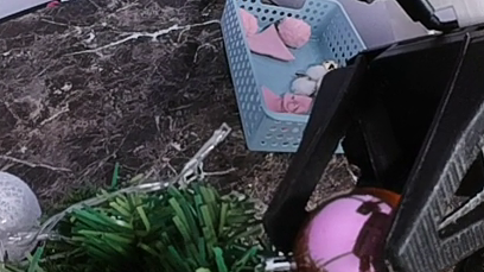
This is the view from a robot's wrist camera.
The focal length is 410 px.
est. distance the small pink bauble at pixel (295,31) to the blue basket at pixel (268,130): 25.5 centimeters
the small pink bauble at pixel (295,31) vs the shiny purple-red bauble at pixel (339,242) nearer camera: the shiny purple-red bauble
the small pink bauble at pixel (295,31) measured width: 5.6 centimeters
